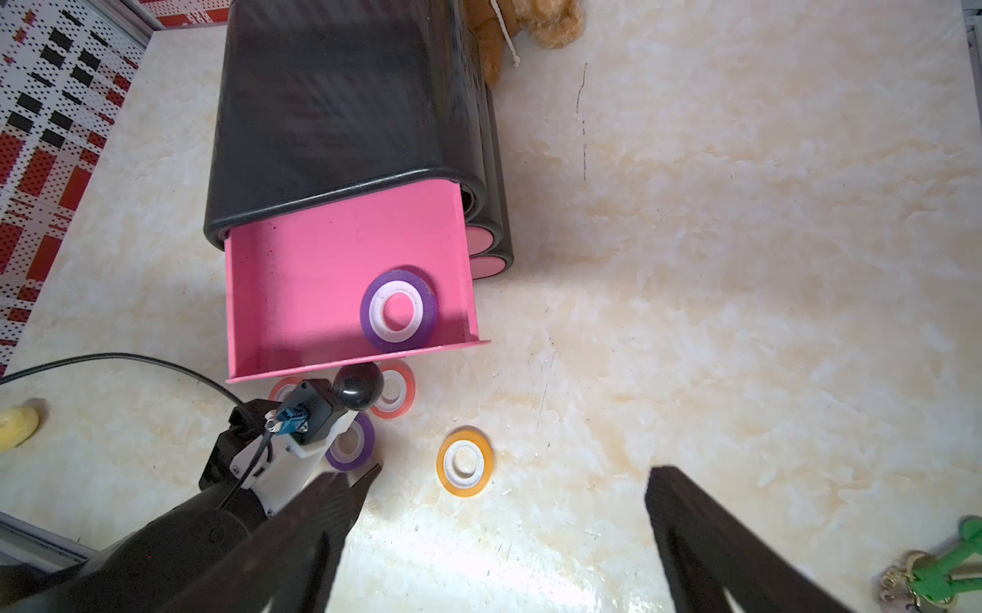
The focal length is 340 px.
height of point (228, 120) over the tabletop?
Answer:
187 mm
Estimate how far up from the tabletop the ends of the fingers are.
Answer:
244 mm
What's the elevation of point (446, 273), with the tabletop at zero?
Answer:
129 mm
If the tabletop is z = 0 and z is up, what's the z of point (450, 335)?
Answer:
123 mm
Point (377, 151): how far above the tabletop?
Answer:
186 mm
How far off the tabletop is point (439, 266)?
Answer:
129 mm
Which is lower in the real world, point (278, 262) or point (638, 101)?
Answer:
point (638, 101)
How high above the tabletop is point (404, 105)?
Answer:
184 mm
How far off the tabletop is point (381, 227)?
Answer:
135 mm
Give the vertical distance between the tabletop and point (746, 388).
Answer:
0 mm
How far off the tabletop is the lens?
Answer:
347 mm
